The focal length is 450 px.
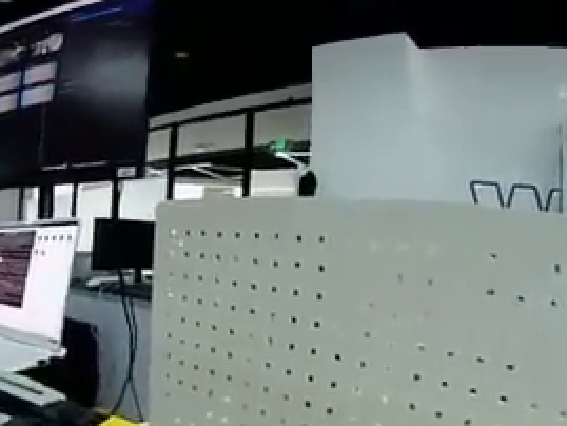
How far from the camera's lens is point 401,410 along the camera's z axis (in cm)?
34.0

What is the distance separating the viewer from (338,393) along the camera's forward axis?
14.82 inches

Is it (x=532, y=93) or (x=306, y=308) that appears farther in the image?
(x=532, y=93)

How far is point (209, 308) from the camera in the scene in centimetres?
48.0

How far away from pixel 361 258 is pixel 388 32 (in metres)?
2.944

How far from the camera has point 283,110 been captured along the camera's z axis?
420.2cm

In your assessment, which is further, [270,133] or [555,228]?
[270,133]

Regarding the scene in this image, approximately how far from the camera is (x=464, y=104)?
2.741 meters

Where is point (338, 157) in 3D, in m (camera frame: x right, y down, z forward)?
(0.377, -0.388, 3.031)

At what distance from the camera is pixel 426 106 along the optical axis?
2837 mm

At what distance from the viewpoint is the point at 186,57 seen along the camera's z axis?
3628 millimetres

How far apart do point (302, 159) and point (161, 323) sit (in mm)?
3586

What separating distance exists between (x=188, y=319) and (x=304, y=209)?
0.197 metres

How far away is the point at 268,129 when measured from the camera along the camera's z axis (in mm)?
4283

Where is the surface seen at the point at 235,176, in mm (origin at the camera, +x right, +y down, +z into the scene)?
(-480, -379, 4530)

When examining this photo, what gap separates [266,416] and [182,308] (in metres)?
0.165

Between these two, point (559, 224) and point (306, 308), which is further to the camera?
point (306, 308)
